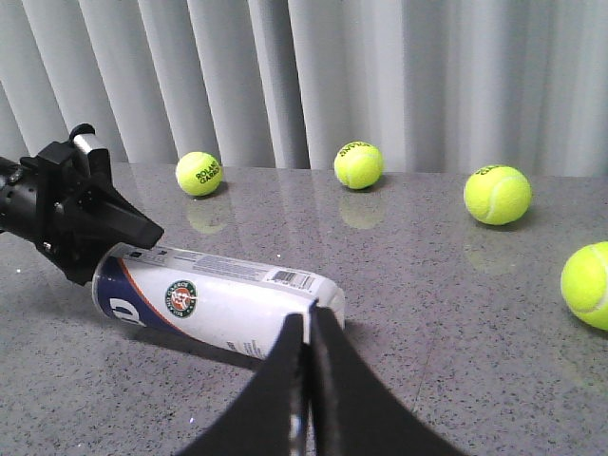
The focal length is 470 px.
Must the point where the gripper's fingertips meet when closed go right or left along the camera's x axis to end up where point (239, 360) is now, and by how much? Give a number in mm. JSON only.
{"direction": "left", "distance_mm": 54}

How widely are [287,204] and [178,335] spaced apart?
298mm

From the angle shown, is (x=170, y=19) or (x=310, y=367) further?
(x=170, y=19)

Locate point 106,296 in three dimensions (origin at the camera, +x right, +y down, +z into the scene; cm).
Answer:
(-17.0, 7.0, 41.3)

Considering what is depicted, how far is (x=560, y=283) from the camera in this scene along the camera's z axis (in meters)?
0.382

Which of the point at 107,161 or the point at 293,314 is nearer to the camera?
the point at 293,314

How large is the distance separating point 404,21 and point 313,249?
0.329 metres

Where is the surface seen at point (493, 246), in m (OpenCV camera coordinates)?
(0.201, 0.031, 0.491)

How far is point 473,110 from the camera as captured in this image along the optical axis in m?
0.657

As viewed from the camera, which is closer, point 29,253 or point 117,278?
point 117,278

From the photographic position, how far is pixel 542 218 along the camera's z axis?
1.735ft

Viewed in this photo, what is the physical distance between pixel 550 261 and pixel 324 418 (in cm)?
44.3

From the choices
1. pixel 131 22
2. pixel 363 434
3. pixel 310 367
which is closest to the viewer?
pixel 363 434

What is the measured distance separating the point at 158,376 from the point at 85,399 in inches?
2.26

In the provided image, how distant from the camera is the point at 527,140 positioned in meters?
0.656

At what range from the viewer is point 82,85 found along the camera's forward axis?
93.3 centimetres

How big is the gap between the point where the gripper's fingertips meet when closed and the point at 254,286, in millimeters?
242

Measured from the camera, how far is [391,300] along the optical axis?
1.420ft

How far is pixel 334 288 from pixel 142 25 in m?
0.686

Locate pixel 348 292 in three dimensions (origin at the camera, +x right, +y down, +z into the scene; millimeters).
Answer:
(46, 73, 453)

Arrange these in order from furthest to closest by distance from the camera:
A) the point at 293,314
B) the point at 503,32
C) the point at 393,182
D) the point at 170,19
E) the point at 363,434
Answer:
the point at 170,19, the point at 393,182, the point at 503,32, the point at 293,314, the point at 363,434

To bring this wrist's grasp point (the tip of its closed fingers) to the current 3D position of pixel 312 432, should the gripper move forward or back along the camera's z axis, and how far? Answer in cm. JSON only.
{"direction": "back", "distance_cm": 2.2}

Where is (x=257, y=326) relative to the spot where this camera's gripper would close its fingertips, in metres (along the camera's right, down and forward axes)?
(-0.035, 0.048, 0.228)

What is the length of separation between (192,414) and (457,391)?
0.630 ft

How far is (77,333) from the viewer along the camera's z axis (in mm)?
454

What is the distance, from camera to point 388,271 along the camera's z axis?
0.476 m

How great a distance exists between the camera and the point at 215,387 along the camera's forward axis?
368mm
